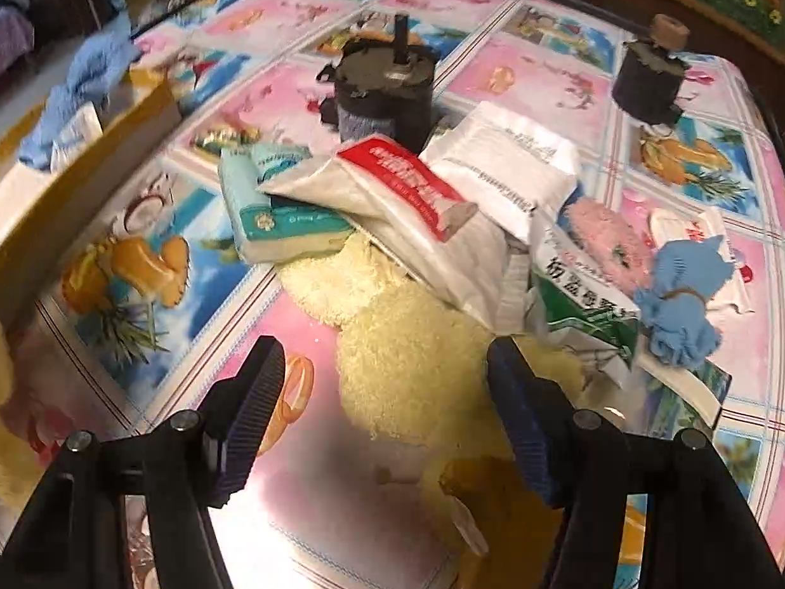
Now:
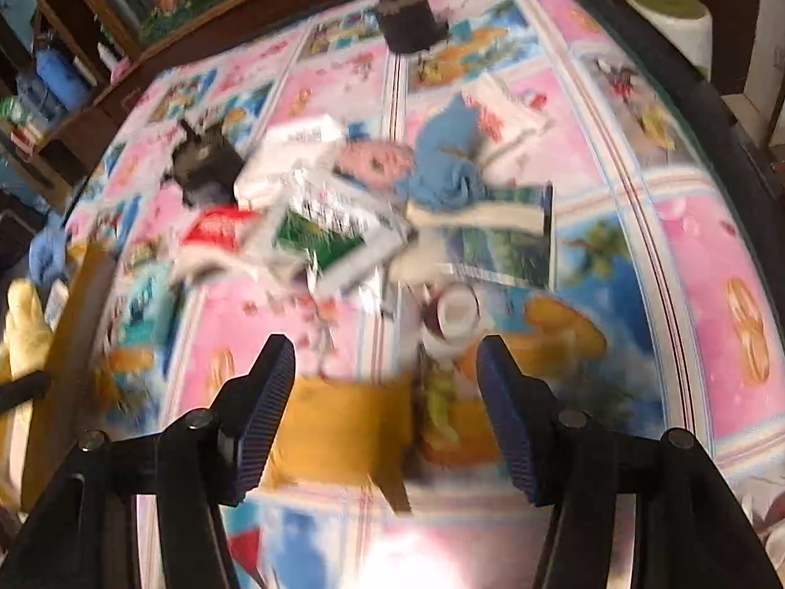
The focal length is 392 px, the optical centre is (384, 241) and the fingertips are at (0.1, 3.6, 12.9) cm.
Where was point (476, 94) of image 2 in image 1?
[703, 227]
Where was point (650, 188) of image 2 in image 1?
out of view
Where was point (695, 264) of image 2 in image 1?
[780, 514]
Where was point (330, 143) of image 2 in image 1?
[561, 175]
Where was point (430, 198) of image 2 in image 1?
[674, 350]
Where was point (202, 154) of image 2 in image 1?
[397, 78]
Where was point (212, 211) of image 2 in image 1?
[400, 154]
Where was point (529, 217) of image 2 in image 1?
[709, 404]
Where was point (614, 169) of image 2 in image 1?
[776, 395]
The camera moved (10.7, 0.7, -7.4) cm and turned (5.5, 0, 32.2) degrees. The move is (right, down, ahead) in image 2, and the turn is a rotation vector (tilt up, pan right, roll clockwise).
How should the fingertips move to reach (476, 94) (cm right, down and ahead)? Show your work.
Match in image 1: (703, 227)
Lens distortion: too large to triangulate
Estimated depth ≈ 27.9 cm
Right of the camera ≈ 7.0 cm
Down from the camera ≈ -11.2 cm
Offset = (right, down, depth) − fingertips = (7.0, -11.2, 27.9) − (0.1, 3.6, 12.9) = (6.9, -14.8, 15.0) cm
Between the fingers? no
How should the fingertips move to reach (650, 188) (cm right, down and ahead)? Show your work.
Match in image 1: out of view, so can't triangulate
Estimated depth ≈ 17.7 cm
Right of the camera ≈ 14.5 cm
Down from the camera ≈ -2.9 cm
Offset = (right, down, depth) − fingertips = (14.5, -2.9, 17.7) − (0.1, 3.6, 12.9) = (14.4, -6.5, 4.8) cm
Between the fingers? no
